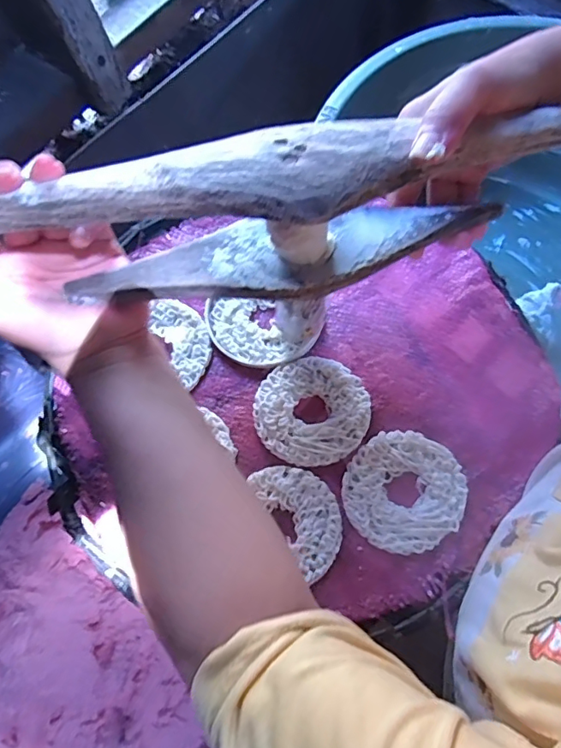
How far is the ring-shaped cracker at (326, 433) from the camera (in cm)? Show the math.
Edges: (253, 411), (370, 411)
True size ~ 8.4 cm
Apparent size = 370 - 253 = 117 px
Focal length ~ 510 px
Distance = focal length * true size / apparent size = 510 * 8.4 / 117 = 36.6 cm
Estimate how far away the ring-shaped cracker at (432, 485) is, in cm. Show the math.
Edges: (341, 492), (468, 492)
True size ~ 8.6 cm
Apparent size = 468 - 341 = 127 px
Distance = focal length * true size / apparent size = 510 * 8.6 / 127 = 34.5 cm
